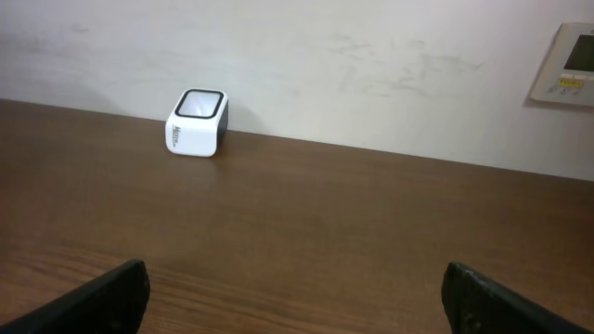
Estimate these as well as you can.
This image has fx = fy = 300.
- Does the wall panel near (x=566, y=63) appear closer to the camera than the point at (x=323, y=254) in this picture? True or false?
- false
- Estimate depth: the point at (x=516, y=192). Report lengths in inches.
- 20.7 inches from the camera.
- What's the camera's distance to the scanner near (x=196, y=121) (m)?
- It's 0.520 metres away.
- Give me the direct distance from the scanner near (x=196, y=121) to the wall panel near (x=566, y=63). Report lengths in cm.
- Best guess: 63.5 centimetres.
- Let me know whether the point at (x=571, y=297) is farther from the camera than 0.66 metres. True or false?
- false
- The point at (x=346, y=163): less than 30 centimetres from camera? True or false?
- false
